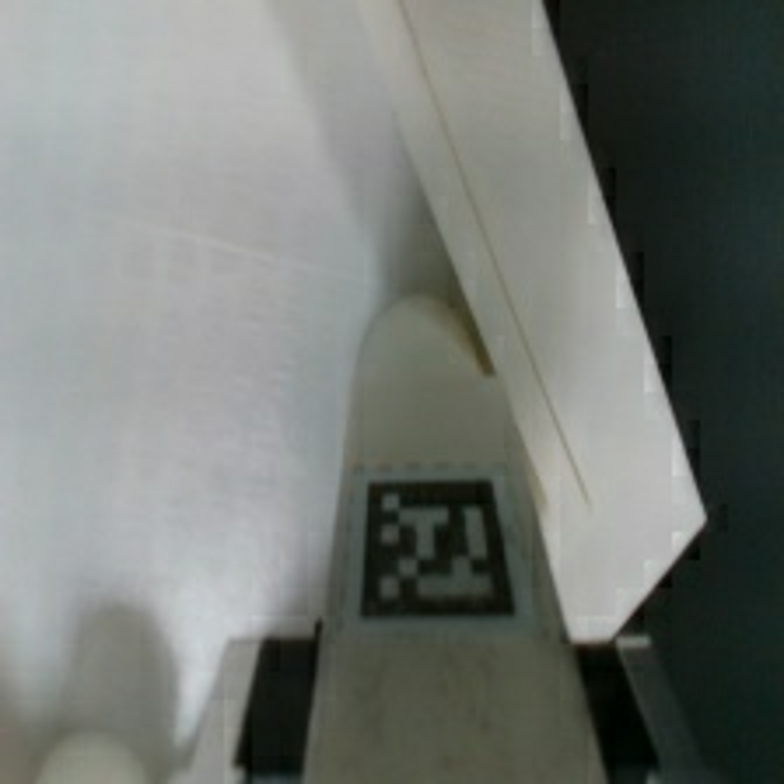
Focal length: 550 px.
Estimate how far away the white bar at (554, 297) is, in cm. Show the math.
Actual span ≈ 3.0 cm
Edge pixels: (478, 322), (625, 275)
Span in pixels = sqrt((625 - 478)^2 + (322 - 275)^2) = 154 px
Distance = focal length * actual span / span in pixels = 550 * 3.0 / 154 = 10.7 cm
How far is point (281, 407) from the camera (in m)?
0.141
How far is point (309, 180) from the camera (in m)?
0.130
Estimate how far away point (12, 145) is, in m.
0.124
